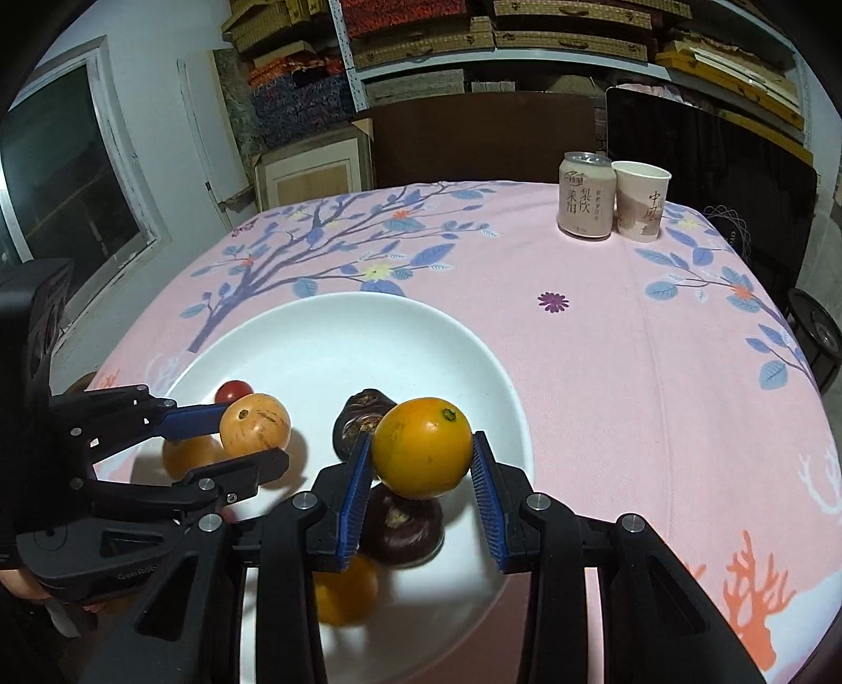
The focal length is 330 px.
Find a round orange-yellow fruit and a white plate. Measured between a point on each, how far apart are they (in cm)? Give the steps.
Round orange-yellow fruit: at (422, 445), depth ≈ 10.8 cm
White plate: at (326, 348), depth ≈ 23.3 cm
Difference across the image ≈ 8.1 cm
Depth difference = 23.3 − 10.8 = 12.5 cm
Distance = √(difference across the image² + depth difference²) = √(8.1² + 12.5²) = 14.9 cm
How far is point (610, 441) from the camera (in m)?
0.160
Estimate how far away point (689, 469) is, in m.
0.132
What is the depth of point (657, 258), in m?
0.266
